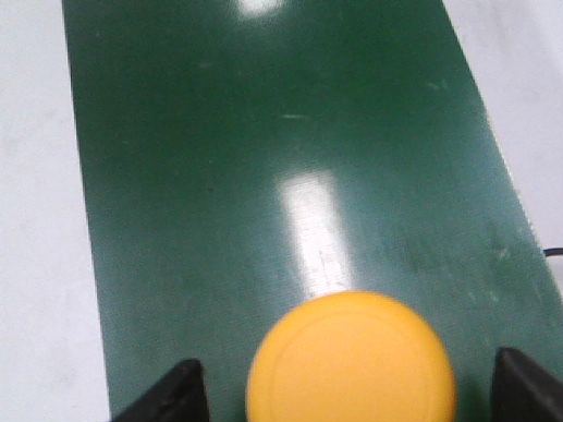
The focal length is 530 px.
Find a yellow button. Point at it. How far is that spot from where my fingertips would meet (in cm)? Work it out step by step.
Where the fingertips would meet: at (358, 396), depth ≈ 11.7 cm
Yellow button: at (352, 382), depth ≈ 10.3 cm
Ahead = object depth - fingertip depth = 10.3 - 11.7 = -1.4 cm
Right of the fingertips ≈ -0.2 cm
Down from the fingertips ≈ -0.6 cm
Total distance = sqrt(ahead^2 + right^2 + down^2) = sqrt((-1.4)^2 + (-0.2)^2 + (-0.6)^2) = 1.5 cm
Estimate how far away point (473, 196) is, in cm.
18.7
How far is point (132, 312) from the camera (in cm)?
17.8
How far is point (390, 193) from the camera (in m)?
0.189
